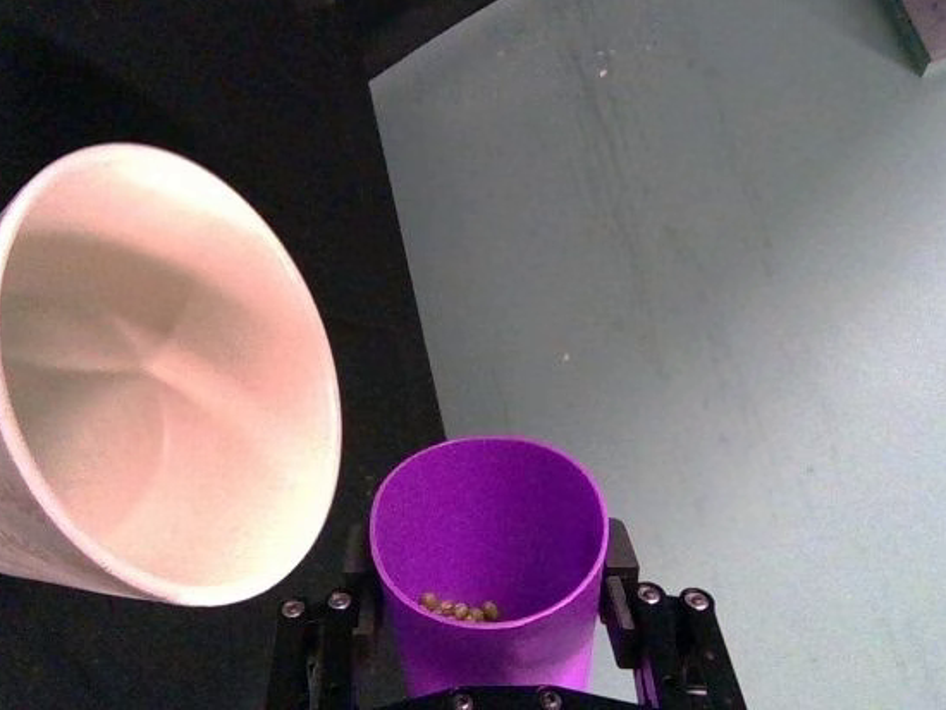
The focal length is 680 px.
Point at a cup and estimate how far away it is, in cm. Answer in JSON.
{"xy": [116, 392], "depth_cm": 24.7}
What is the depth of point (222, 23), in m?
0.410
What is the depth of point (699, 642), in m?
0.128
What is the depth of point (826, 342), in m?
0.670
